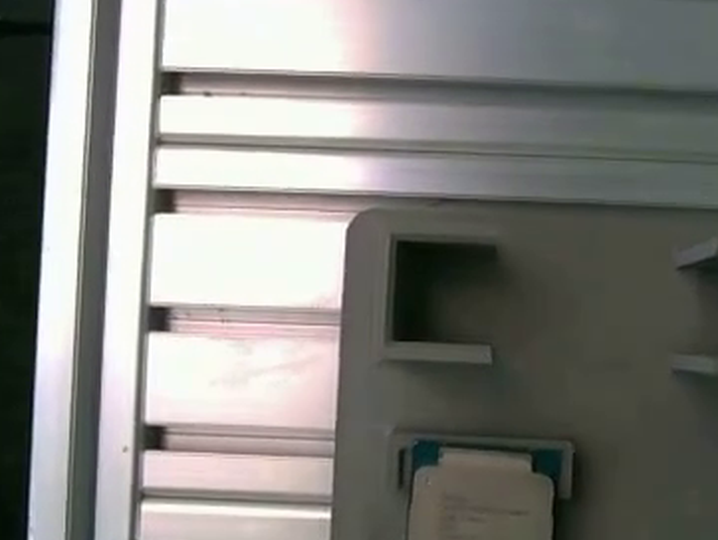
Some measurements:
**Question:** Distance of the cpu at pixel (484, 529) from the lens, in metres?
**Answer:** 0.231 m, roughly.

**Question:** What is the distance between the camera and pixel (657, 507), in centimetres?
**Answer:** Around 24.2 cm.

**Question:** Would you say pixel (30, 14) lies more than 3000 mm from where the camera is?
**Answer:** no

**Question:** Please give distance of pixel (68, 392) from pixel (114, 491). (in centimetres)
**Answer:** Approximately 3.6 cm.

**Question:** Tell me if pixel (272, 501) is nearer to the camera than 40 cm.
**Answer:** yes

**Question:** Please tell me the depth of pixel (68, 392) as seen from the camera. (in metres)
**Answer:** Roughly 0.272 m from the viewpoint.

